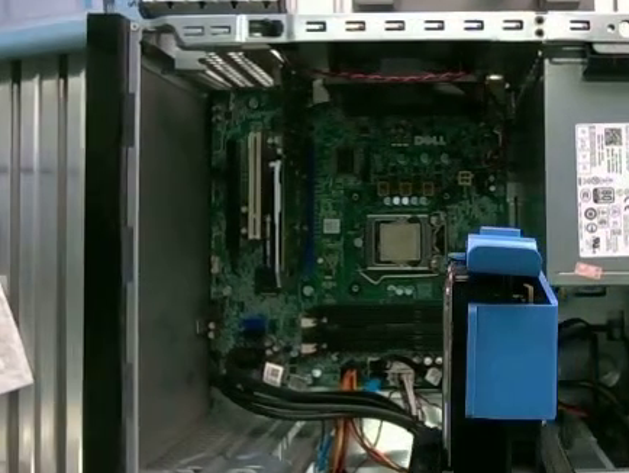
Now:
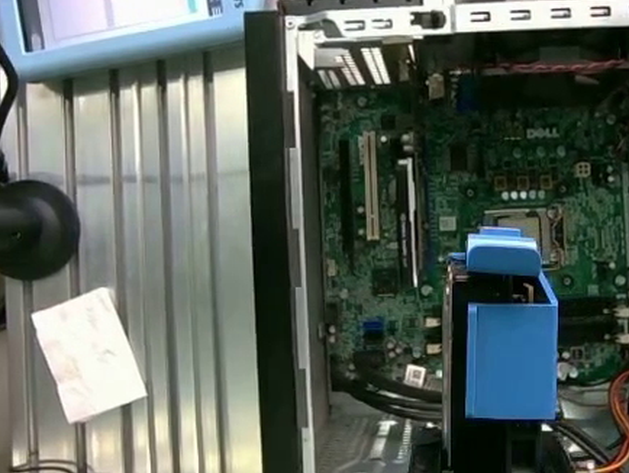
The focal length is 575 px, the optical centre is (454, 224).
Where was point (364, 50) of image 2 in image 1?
[231, 54]
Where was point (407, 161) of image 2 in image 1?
[276, 164]
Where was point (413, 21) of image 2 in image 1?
[253, 28]
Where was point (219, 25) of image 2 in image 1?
hidden
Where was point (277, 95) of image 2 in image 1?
[118, 96]
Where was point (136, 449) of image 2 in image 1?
[21, 436]
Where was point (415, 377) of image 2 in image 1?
[273, 376]
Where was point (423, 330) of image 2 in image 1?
[301, 329]
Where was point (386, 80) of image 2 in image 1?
[272, 83]
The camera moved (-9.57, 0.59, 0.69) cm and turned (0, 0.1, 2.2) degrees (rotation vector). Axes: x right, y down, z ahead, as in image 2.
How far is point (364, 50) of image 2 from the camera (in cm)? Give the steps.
Match in image 1: (231, 54)
Lens distortion: small
With the camera's turn undone = (231, 54) rotated by (0, -0.1, -2.2) degrees = (223, 63)
Disparity in x = 223 − 364 = -141 px
Pixels from centre = 223 − 454 = -231 px
Depth = (focal length × move right − pixels from centre × move ahead) / disparity = (575 × (-9.57) − (-231) × 0.69) / (-141) = (-5502.75 − (-159.39)) / (-141) = -5343.36 / (-141) = 37.9 cm
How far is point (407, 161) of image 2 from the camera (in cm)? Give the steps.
Match in image 1: (276, 164)
Lens distortion: small
With the camera's turn undone = (276, 164) rotated by (0, -0.1, -2.2) degrees = (273, 171)
Disparity in x = 273 − 407 = -134 px
Pixels from centre = 273 − 454 = -181 px
Depth = (focal length × move right − pixels from centre × move ahead) / disparity = (575 × (-9.57) − (-181) × 0.69) / (-134) = (-5502.75 − (-124.89)) / (-134) = -5377.86 / (-134) = 40.1 cm
